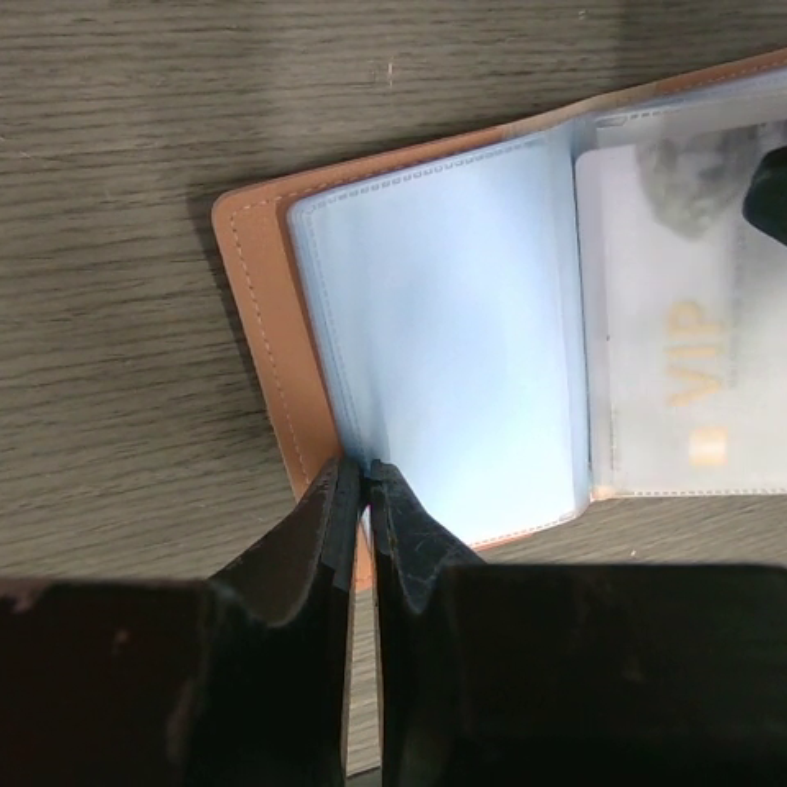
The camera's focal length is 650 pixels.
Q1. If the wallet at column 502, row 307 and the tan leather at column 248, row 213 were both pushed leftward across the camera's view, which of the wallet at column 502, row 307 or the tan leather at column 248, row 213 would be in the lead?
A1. the tan leather

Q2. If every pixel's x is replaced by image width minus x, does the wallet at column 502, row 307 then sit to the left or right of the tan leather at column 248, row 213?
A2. left

